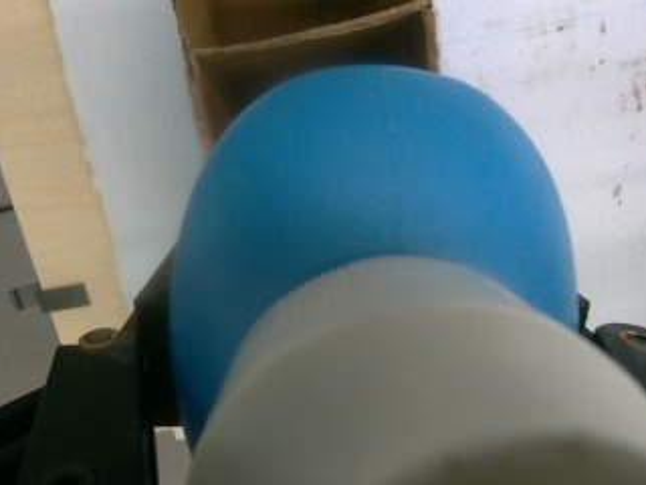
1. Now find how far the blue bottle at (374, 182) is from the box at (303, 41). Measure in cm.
11.6
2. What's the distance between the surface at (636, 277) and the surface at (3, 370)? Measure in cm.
135.8
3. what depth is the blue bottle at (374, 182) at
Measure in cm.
8.3
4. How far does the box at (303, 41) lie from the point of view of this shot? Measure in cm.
17.4
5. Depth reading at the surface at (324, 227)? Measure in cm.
8.1
